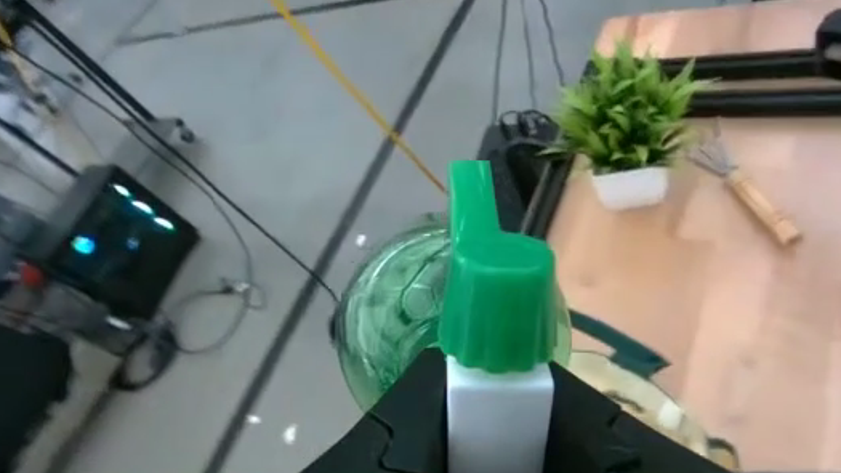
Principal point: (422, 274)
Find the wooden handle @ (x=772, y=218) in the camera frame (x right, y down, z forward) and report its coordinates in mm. (309, -49, 453)
